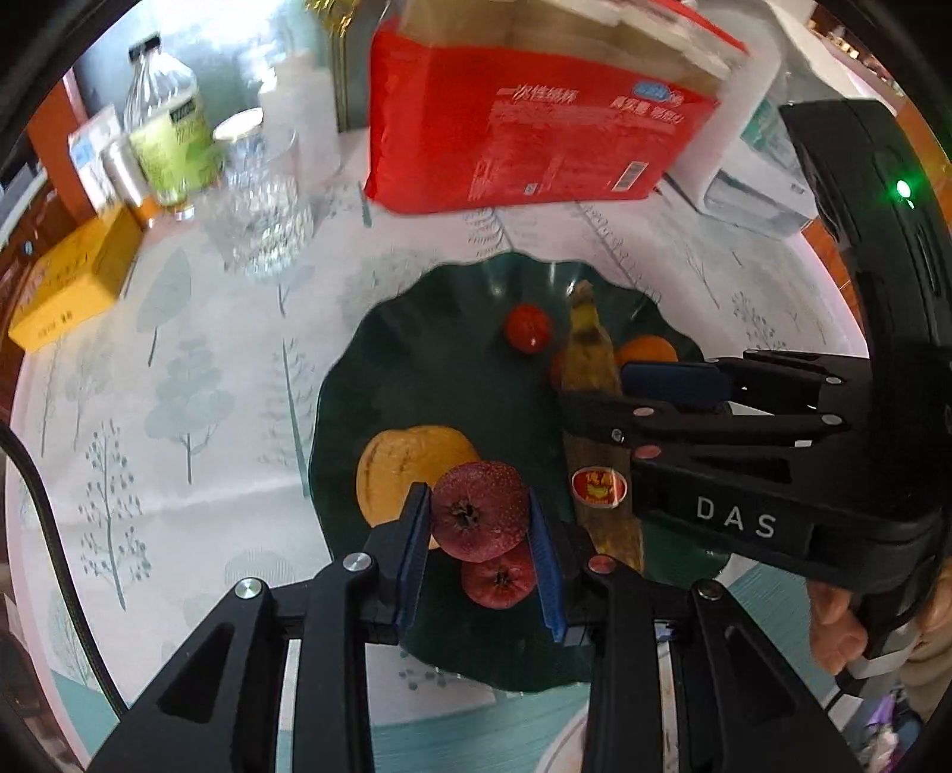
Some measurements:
<question>Which horizontal direction in the frame leads the red package to the small orange fruit at column 646, row 347?
1) right
2) left</question>
<answer>1</answer>
<question>Relative position in the image: is the small orange fruit at column 646, row 347 right or left of the red fruit at column 481, row 500?
1) right
2) left</question>
<answer>1</answer>
<question>Is a finger opening of 6 centimetres wide enough for the cherry tomato at column 527, row 328?
1) No
2) Yes</question>
<answer>2</answer>
<question>Which way does the small orange fruit at column 646, row 347 have to go in the picture to reach the red fruit at column 481, row 500? Up or down?
1) up
2) down</question>
<answer>2</answer>
<question>If the robot picked up the red fruit at column 481, row 500 and carried it over to the red package, would it move up or down in the image?
1) up
2) down</question>
<answer>1</answer>
